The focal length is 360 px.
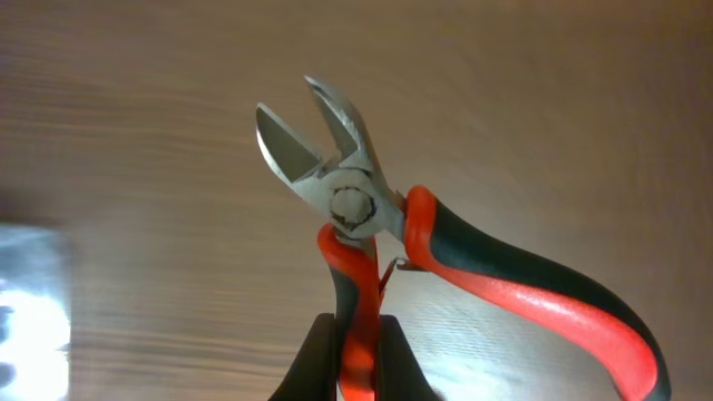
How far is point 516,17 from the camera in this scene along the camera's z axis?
0.23 metres

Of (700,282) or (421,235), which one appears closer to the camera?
(421,235)

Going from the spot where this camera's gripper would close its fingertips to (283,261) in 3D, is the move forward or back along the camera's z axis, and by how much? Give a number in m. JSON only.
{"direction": "forward", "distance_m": 0.165}

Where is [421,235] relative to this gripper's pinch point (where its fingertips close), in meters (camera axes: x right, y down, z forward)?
(0.014, -0.027, -0.021)

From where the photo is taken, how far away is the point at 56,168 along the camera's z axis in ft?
0.79

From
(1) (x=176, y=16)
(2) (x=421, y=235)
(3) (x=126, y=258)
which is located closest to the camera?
(2) (x=421, y=235)

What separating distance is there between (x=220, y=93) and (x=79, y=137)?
99 mm

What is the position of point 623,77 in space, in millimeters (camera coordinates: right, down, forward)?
(183, -82, 242)

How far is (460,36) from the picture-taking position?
0.23 metres

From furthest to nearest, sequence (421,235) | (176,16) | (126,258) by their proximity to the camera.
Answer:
1. (126,258)
2. (176,16)
3. (421,235)

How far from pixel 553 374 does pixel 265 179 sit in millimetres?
271

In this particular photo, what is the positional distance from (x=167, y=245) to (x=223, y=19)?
0.16 metres

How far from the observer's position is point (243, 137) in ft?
0.79

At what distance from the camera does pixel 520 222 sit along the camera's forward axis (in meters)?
0.26

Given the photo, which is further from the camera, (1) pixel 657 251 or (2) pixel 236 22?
(1) pixel 657 251

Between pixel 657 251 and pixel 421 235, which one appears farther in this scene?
pixel 657 251

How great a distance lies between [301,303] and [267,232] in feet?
0.19

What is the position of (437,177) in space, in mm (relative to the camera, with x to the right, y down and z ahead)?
(58, -15, 251)

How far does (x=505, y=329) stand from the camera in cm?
27.6

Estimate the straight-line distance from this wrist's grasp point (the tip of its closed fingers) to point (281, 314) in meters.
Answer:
0.19

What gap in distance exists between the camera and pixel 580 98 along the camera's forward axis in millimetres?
244

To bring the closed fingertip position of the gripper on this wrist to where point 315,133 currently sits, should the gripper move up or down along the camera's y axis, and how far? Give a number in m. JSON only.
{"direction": "up", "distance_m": 0.079}

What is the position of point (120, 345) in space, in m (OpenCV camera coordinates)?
(-0.175, 0.110, 0.269)

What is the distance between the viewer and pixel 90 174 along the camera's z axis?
243 millimetres

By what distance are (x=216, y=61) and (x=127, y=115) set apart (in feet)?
0.23

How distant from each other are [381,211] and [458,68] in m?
0.19

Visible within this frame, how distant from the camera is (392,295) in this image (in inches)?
10.53
